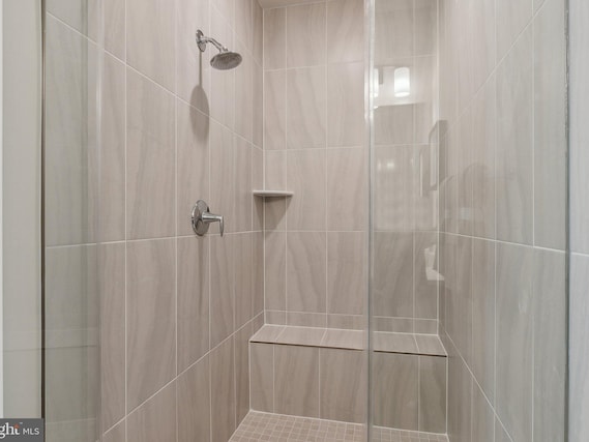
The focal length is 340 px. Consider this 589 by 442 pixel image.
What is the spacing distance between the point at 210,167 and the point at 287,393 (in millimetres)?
1245

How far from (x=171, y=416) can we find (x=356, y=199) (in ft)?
4.40

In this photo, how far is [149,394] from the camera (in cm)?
101

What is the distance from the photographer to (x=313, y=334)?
1.90m

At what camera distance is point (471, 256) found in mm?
727

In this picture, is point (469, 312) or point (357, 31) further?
point (357, 31)

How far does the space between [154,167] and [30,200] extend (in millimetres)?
484

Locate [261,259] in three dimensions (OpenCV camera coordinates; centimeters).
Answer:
(-19, 23, 200)

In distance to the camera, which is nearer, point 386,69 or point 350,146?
point 386,69

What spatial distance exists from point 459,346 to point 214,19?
59.7 inches

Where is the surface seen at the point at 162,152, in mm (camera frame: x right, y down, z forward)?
(-420, -217, 1084)

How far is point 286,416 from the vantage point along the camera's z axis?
5.84ft

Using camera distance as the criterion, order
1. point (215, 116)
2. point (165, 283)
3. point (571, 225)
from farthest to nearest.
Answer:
point (215, 116), point (165, 283), point (571, 225)

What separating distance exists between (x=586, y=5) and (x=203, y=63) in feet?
4.03

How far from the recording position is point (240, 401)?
5.57ft

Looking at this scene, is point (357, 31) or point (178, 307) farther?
point (357, 31)

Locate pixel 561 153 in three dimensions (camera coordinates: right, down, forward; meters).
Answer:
(0.40, -0.10, 0.49)

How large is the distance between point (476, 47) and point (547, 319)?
55 cm

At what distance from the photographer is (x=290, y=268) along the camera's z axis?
78.7 inches

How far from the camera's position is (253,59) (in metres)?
1.89

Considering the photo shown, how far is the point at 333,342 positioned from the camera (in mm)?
1800

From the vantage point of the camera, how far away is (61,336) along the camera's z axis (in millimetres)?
617

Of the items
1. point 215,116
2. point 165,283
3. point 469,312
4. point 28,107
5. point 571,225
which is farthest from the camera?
point 215,116
